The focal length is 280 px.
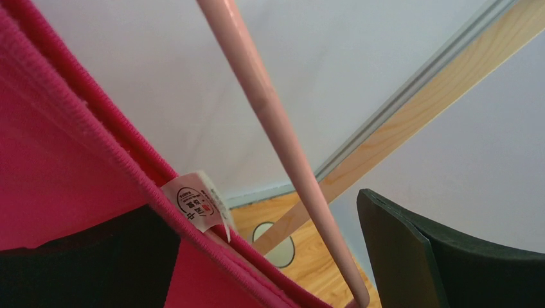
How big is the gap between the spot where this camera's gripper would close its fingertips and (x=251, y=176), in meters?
0.459

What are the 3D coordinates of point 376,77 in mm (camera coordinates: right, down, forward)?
(195, -157, 545)

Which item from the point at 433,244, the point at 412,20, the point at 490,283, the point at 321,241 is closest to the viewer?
the point at 490,283

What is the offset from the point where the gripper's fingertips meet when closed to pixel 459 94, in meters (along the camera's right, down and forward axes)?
(0.134, -0.064, 0.052)

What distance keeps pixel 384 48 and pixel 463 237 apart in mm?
456

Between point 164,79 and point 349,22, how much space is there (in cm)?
25.1

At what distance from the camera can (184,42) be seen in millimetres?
265

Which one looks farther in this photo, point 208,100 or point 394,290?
point 208,100

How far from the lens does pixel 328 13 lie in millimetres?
335

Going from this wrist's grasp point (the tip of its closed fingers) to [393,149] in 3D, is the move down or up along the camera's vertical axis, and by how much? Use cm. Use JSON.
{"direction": "up", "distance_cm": 2.5}

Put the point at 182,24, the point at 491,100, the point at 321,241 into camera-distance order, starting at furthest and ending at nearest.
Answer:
1. the point at 321,241
2. the point at 491,100
3. the point at 182,24

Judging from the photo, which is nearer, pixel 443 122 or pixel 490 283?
pixel 490 283

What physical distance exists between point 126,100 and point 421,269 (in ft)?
0.959

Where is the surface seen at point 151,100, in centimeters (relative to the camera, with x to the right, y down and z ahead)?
(-13.5, -6.1, 29.7)

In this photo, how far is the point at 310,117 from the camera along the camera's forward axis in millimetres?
531

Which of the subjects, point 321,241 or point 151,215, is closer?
point 151,215

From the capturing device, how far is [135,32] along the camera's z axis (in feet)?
0.761

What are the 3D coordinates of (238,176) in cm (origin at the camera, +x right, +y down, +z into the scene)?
(-8.0, 4.0, 56.5)

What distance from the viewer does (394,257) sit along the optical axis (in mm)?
100

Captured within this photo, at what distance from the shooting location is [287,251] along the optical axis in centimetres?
50.6

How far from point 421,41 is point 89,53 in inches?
20.81

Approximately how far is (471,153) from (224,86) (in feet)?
1.782

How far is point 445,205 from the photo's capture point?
0.631 m

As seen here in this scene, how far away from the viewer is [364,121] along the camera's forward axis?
2.335 ft

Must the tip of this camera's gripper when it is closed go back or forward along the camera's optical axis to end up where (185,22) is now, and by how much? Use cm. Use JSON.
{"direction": "forward", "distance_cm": 10.1}

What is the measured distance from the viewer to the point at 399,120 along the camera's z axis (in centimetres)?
23.0

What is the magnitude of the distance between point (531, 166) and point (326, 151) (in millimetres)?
418
